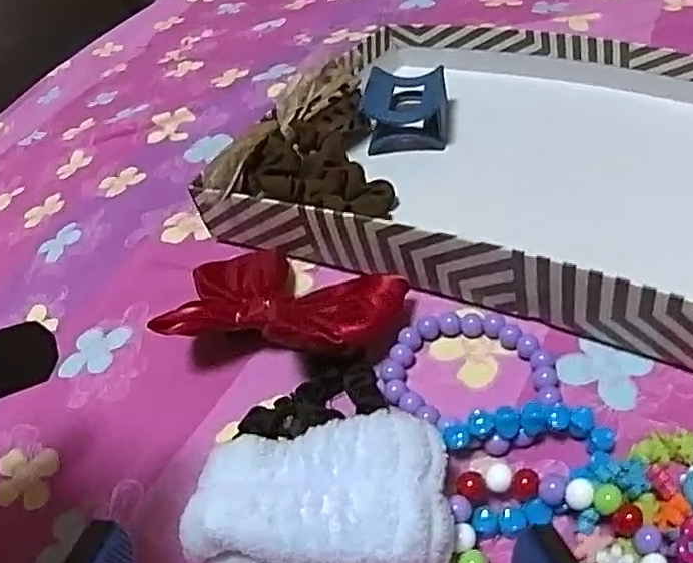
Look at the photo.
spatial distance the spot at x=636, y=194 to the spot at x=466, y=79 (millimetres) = 173
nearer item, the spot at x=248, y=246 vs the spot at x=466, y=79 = spot at x=248, y=246
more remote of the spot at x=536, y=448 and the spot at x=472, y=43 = spot at x=472, y=43
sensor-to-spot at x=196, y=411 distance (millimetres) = 253
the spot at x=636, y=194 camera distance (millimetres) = 290
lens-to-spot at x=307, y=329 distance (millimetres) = 237
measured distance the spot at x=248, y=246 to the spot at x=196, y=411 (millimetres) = 107
